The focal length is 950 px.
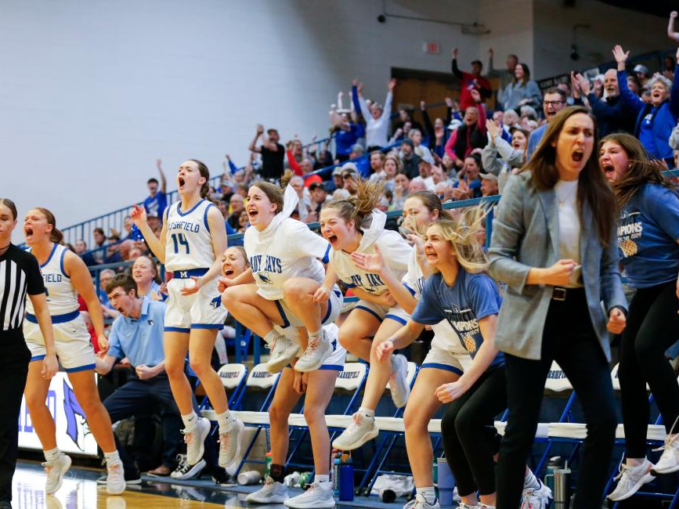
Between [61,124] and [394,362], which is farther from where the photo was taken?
[61,124]

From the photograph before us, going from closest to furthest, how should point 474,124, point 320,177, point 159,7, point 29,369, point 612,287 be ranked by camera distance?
point 612,287
point 29,369
point 474,124
point 320,177
point 159,7

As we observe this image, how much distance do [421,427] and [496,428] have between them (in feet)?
1.55

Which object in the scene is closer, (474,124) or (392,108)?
(474,124)

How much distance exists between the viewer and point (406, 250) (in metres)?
5.89

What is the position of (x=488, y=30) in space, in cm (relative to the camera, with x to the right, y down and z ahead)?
(329, -494, 2105)

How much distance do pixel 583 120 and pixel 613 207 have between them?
1.26 feet

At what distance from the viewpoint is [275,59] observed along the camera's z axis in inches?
787

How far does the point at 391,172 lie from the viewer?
11753mm

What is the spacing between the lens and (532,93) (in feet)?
48.7

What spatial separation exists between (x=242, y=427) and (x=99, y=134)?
40.5 feet

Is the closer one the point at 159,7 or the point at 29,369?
the point at 29,369

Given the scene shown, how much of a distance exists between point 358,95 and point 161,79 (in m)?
4.33

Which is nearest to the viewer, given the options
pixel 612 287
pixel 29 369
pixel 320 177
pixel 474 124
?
pixel 612 287

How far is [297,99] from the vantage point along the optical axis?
20.2 metres

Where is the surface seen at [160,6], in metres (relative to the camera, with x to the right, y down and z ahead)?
(-3.53, -4.90, 18.92)

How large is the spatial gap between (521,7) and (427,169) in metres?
9.54

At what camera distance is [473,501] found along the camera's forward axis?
4901 millimetres

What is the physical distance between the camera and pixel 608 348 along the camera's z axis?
372cm

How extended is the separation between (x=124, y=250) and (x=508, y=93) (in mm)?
6506

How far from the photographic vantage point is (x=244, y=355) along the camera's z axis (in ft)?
32.1

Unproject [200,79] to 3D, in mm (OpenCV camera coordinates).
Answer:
(-2781, -3512, 19179)

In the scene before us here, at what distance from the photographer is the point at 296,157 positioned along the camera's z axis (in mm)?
16147
